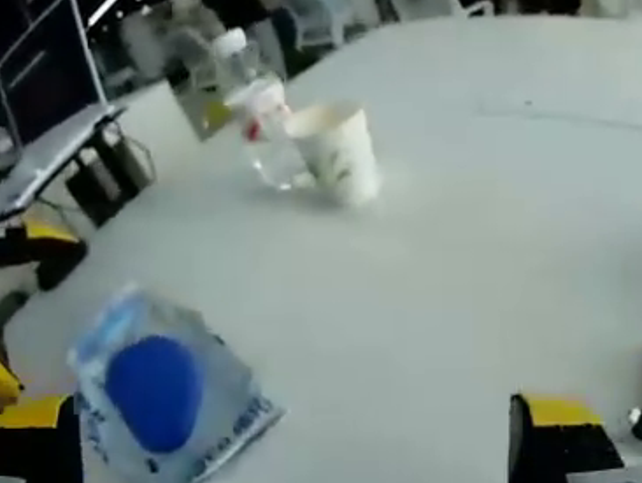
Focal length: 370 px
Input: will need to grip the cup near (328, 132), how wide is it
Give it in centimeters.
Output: 5.8 centimeters
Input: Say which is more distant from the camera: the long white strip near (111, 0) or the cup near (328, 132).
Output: the long white strip
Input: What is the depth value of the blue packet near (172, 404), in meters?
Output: 0.214 meters
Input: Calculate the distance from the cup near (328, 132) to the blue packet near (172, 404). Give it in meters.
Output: 0.225 meters
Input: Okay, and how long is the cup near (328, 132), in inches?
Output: 3.9 inches
